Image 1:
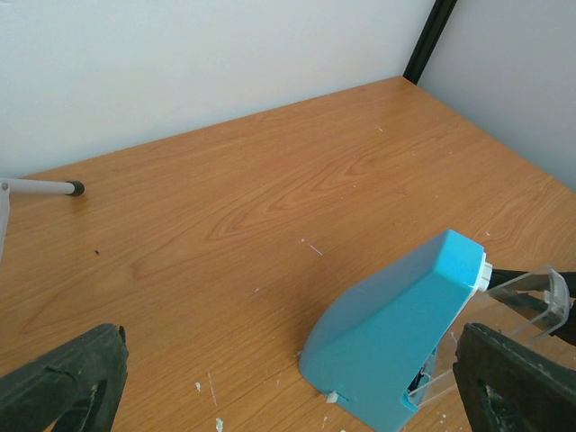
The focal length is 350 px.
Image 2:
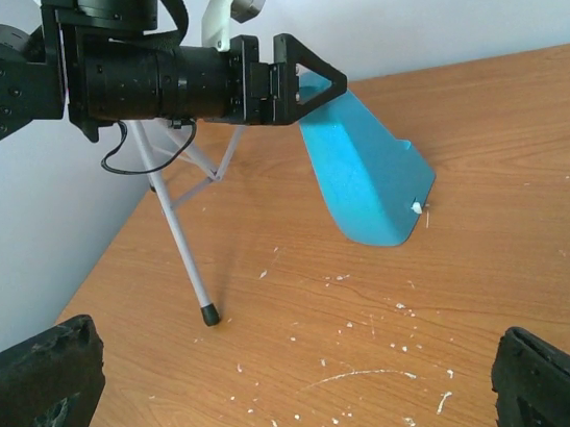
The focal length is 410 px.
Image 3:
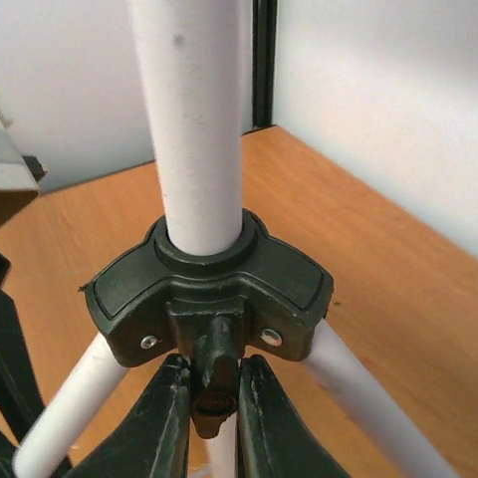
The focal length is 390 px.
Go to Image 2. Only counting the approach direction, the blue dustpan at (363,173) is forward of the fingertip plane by 29.8 cm.
